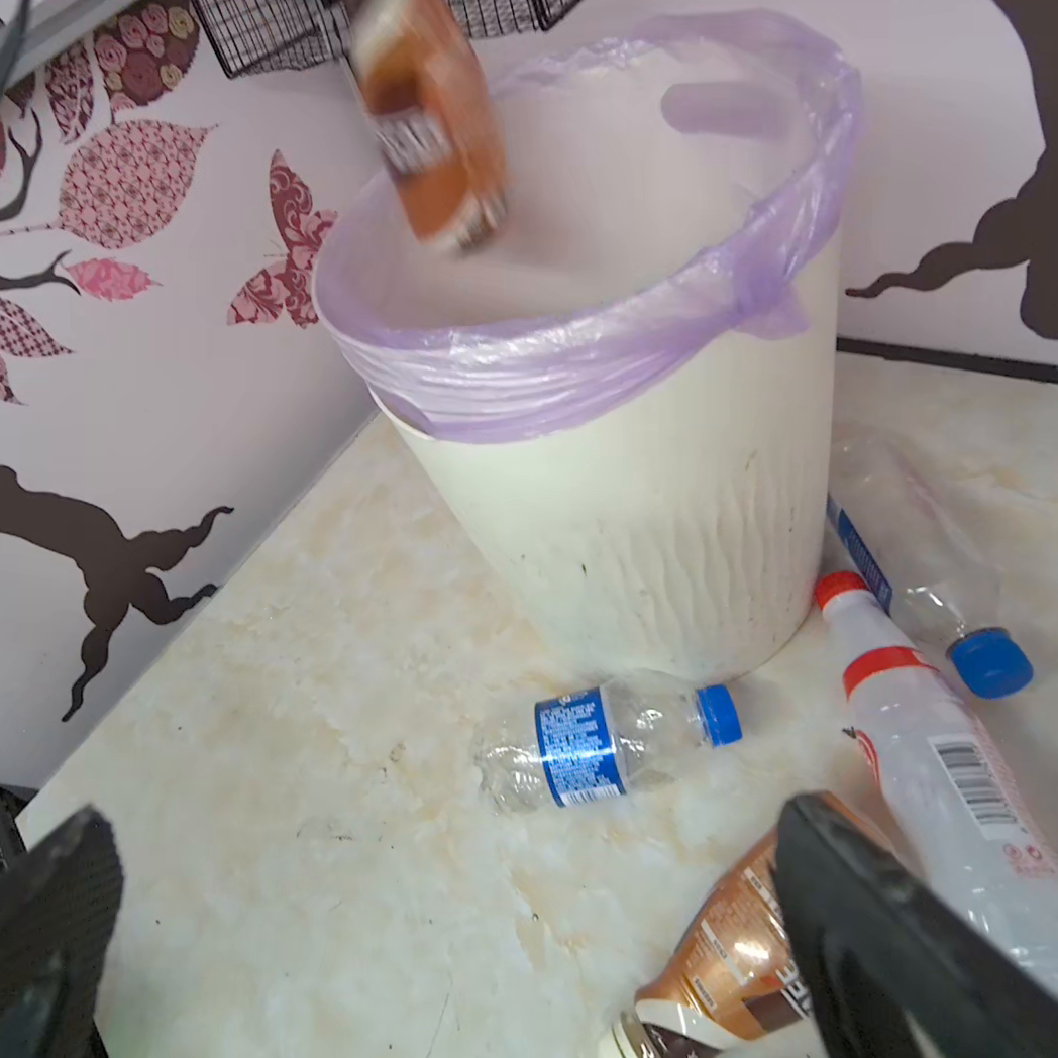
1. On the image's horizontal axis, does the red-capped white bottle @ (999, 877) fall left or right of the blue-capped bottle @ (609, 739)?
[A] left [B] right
B
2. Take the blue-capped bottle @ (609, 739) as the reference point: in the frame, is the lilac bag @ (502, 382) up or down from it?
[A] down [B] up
B
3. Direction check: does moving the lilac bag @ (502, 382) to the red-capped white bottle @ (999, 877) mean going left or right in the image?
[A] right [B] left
A
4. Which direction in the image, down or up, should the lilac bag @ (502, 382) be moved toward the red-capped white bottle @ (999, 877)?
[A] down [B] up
A
